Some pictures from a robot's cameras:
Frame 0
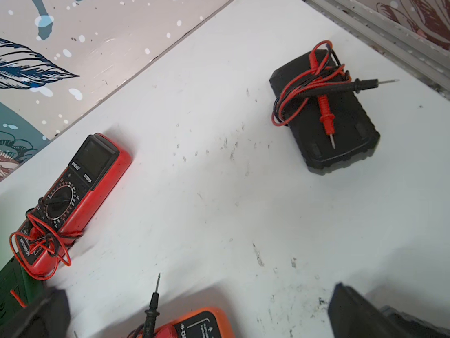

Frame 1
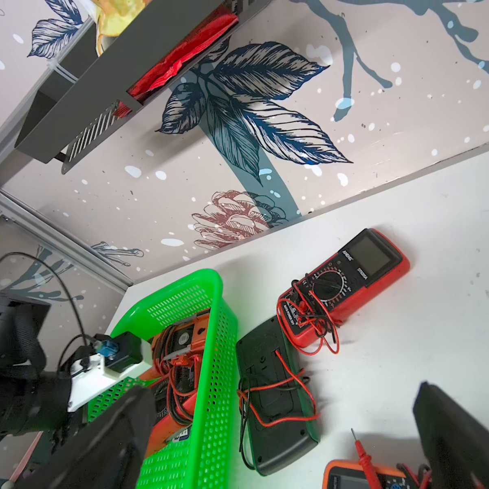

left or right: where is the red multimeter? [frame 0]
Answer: left
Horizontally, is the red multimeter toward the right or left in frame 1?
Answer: right
